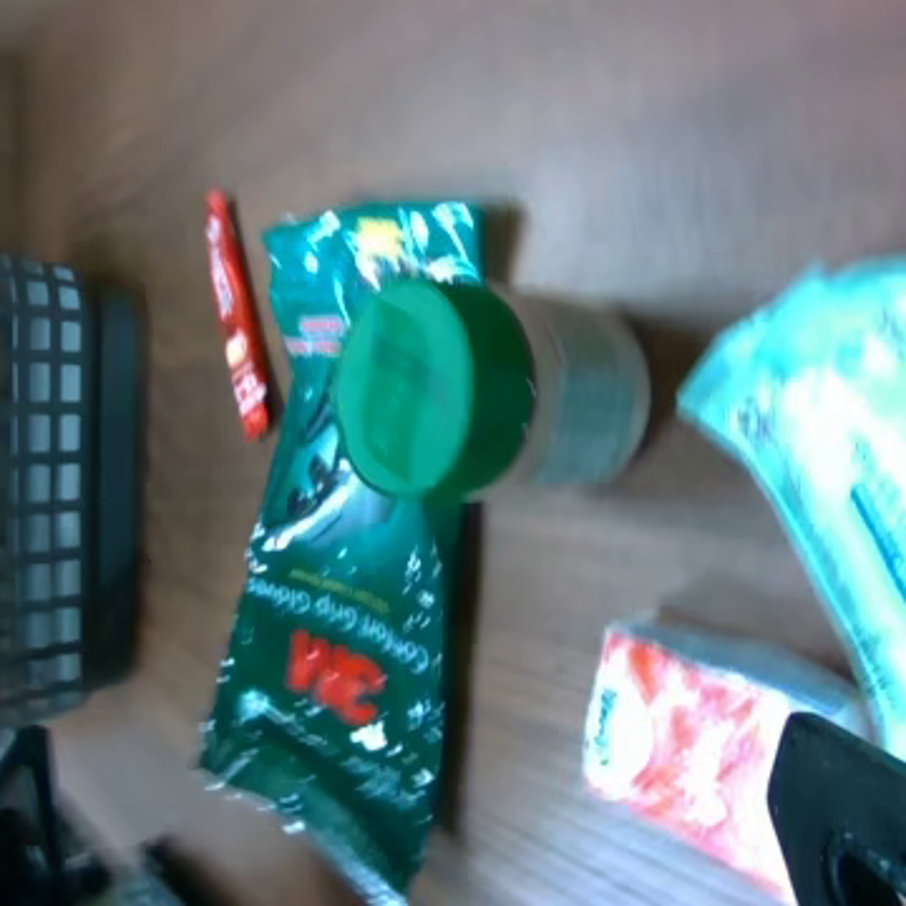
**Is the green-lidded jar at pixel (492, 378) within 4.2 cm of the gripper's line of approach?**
Yes

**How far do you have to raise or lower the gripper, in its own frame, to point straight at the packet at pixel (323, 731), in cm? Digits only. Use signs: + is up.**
-20.6

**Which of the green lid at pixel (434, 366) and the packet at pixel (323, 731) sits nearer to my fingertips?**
green lid

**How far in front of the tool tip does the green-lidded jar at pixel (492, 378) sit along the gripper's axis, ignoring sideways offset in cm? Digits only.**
13.3

